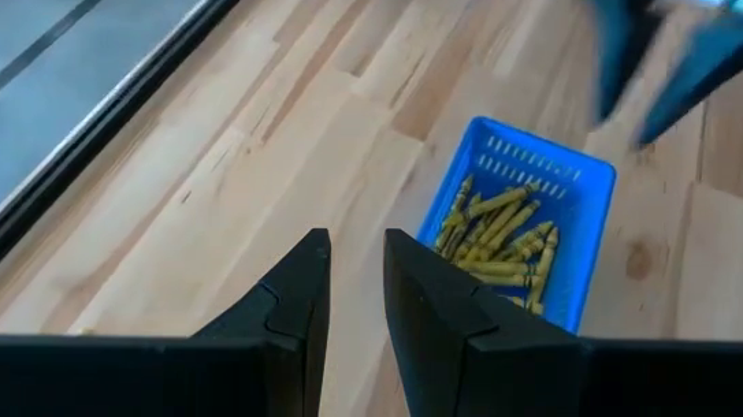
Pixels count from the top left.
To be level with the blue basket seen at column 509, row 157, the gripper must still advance 26.1 centimeters.
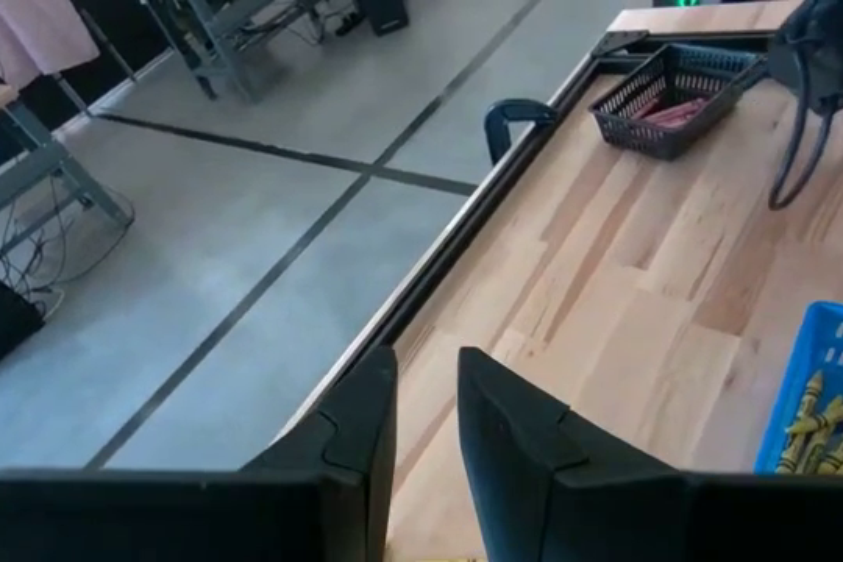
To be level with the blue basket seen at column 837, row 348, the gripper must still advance 22.4 centimeters.
